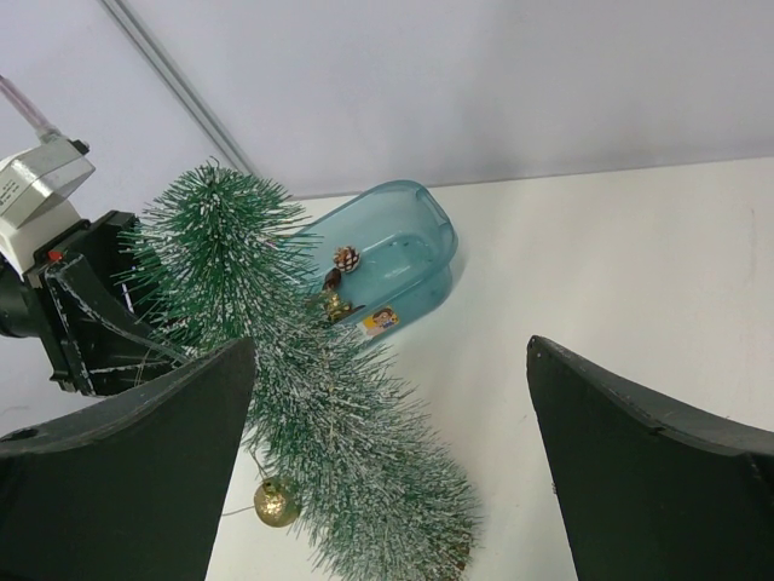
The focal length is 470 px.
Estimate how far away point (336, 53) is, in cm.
71.7
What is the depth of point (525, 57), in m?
0.610
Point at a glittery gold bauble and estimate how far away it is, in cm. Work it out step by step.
Location: (278, 508)
Endpoints: (259, 487), (292, 521)
Span in the image = √((292 − 259)² + (521 − 487)²) = 47 px
Actual span ≈ 3.6 cm
Distance = focal length × actual span ÷ span in the image = 470 × 3.6 ÷ 47 = 36.0 cm
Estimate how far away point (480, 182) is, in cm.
79.1
